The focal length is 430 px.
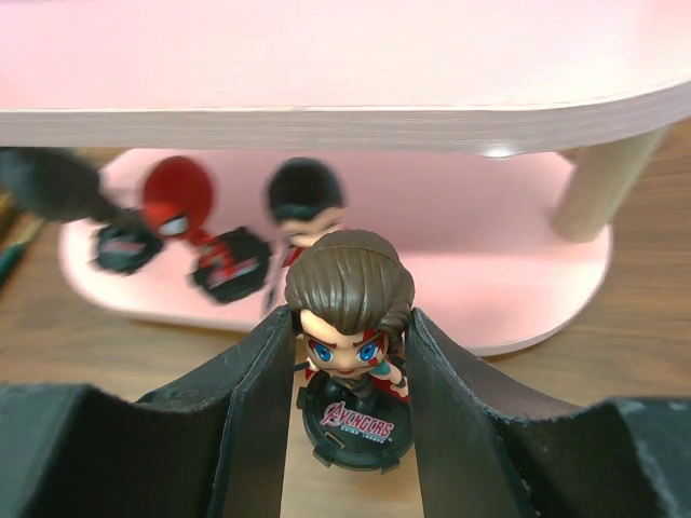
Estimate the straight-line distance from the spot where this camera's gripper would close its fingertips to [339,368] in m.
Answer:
0.022

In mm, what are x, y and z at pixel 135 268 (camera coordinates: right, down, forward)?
(-154, 2, 298)

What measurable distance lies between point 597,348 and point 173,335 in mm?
282

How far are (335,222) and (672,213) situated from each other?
0.832 feet

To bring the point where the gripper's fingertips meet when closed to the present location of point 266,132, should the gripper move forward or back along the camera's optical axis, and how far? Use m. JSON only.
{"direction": "back", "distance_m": 0.030}

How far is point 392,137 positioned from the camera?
113mm

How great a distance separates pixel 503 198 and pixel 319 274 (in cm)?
20.1

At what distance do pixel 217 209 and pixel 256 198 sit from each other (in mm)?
30

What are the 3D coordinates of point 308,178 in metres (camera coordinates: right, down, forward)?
(-0.021, -0.040, 0.197)

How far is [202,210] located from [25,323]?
21.4cm

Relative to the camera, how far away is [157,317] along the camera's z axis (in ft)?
0.944

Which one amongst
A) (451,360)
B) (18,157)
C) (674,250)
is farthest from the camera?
(674,250)

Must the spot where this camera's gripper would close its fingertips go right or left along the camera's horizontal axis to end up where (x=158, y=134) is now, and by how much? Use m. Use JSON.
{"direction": "left", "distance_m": 0.058}

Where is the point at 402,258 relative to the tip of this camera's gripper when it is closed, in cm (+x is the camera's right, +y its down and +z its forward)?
(3.2, -2.3, 12.6)

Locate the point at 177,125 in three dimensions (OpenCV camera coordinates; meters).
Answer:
(-0.051, -0.041, 0.122)

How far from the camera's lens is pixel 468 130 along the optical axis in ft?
0.352

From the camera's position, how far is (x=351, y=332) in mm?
126

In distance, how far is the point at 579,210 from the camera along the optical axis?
24.3cm

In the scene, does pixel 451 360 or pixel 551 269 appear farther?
pixel 551 269

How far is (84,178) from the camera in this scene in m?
0.248

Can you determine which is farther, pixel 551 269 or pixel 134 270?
pixel 134 270

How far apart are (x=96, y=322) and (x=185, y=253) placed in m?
0.091

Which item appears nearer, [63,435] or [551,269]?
[63,435]

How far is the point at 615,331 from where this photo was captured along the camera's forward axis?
0.858 feet

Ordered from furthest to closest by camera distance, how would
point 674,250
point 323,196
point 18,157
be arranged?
point 674,250
point 18,157
point 323,196

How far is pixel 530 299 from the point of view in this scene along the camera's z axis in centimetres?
24.9

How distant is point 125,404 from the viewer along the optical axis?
0.033m
